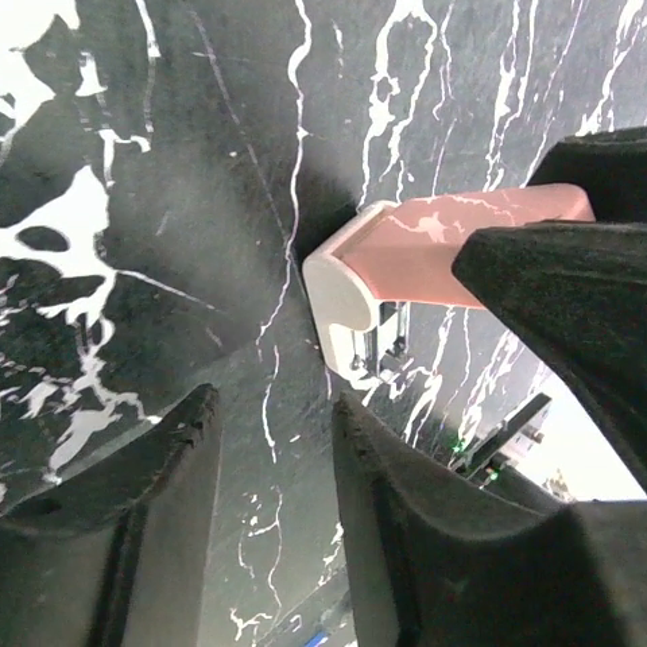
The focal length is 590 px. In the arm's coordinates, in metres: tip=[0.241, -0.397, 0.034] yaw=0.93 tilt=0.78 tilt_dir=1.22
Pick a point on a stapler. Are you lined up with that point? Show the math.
Stapler: at (379, 270)
Going straight down, the gripper lands at: (226, 362)
Error right in the picture ≈ 0.027 m
Error up in the picture ≈ 0.031 m
Picture right, in the arm's axes = (cos(yaw), sin(yaw)) = (cos(0.93), sin(0.93)) = (0.598, 0.802)
Picture up, in the arm's axes = (-sin(yaw), cos(yaw)) = (-0.802, 0.598)
Move = error right × picture right + error up × picture up = 0.027 × (0.598, 0.802) + 0.031 × (-0.802, 0.598) = (-0.009, 0.040) m
Target = tip + move = (0.241, -0.397) + (-0.009, 0.040) = (0.232, -0.357) m
Distance to move = √((-0.009)² + 0.040²) = 0.041 m
Lined up (within 0.02 m)? 0.041 ≥ 0.02, so no
